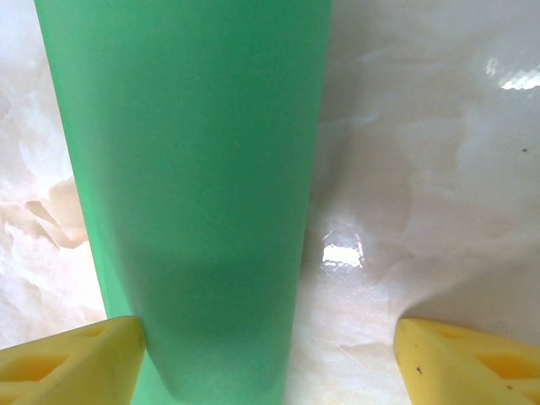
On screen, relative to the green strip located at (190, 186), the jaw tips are lower.
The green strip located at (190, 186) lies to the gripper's left.
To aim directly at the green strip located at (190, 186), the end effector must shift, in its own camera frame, up.
